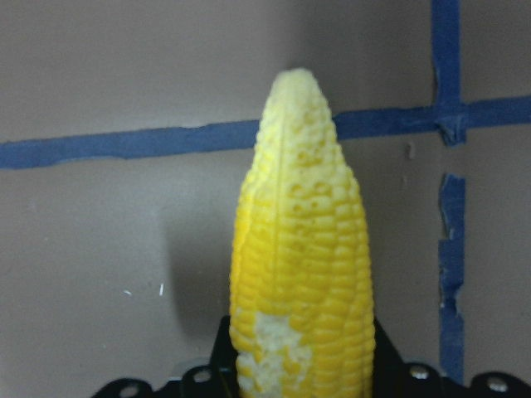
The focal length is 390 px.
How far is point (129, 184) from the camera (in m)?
0.154
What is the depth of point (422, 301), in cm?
16.5
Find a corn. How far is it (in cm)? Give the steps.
Pixel: (304, 274)
Edges: (234, 233), (367, 233)
Span in the image = 367 - 234 = 133 px
Actual span: about 4.1 cm
Depth = focal length * actual span / span in the image = 390 * 4.1 / 133 = 12.0 cm
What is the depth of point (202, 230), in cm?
16.1
